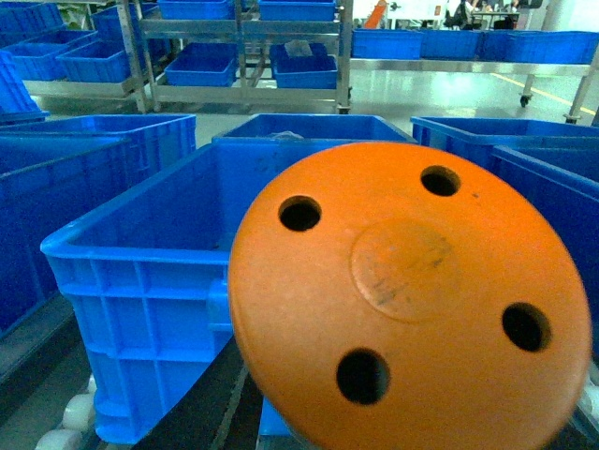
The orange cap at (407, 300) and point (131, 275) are 20.3 cm apart.
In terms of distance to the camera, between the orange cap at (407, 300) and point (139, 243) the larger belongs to point (139, 243).
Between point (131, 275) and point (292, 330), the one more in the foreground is point (292, 330).
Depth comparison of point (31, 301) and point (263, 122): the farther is point (263, 122).
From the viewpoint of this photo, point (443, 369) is 6.8 cm away.
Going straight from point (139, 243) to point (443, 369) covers 32.1 cm.
